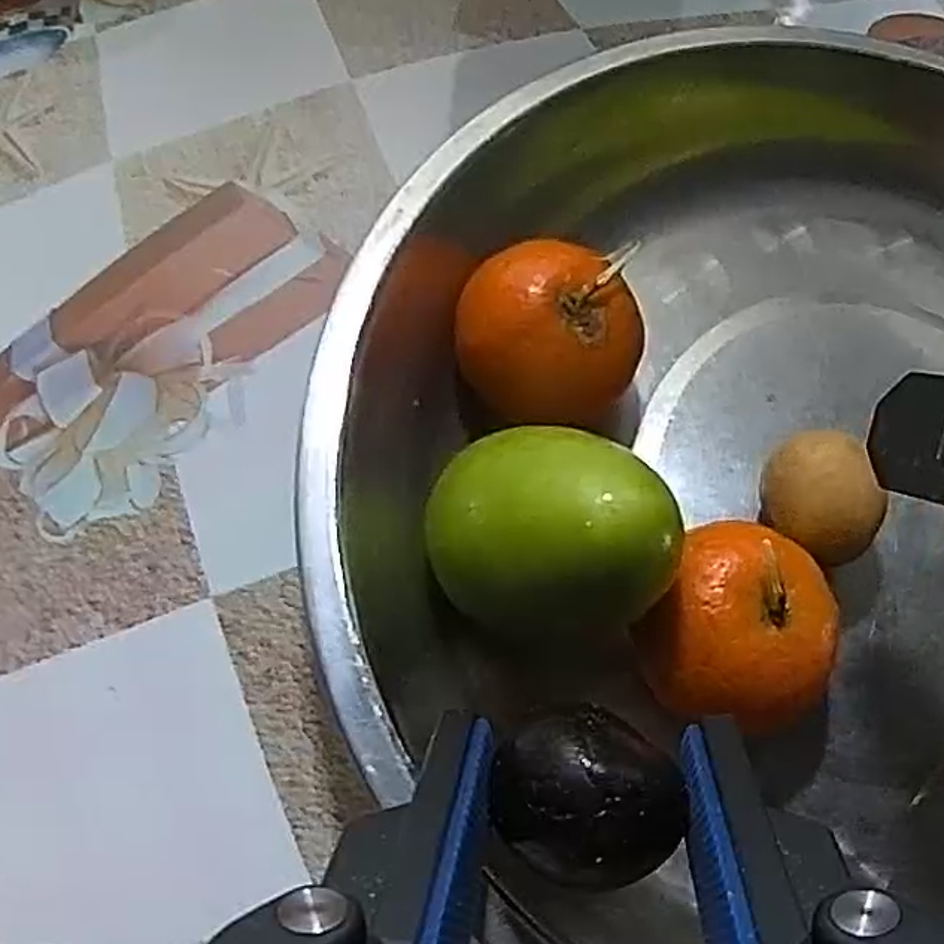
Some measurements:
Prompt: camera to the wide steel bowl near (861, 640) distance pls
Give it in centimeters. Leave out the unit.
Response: 17.8

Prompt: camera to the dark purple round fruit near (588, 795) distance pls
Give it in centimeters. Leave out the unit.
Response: 10.7

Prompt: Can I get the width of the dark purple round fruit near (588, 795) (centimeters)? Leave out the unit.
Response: 2.7

